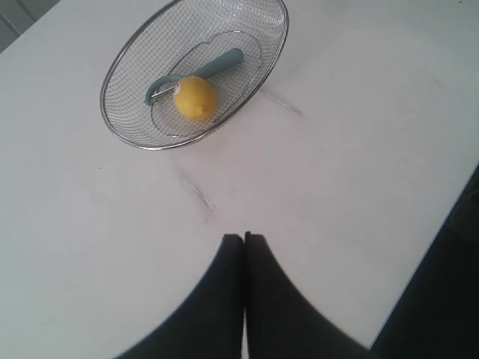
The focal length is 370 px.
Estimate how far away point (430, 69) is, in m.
0.500
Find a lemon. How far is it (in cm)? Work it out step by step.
Position in the image: (195, 99)
Edges: (195, 76), (195, 120)
Apparent size = 120 - 76 = 44 px
Real size ~ 5.8 cm
Depth = focal length * real size / apparent size = 370 * 5.8 / 44 = 48.8 cm
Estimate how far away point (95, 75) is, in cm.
61.9
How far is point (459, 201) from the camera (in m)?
0.414
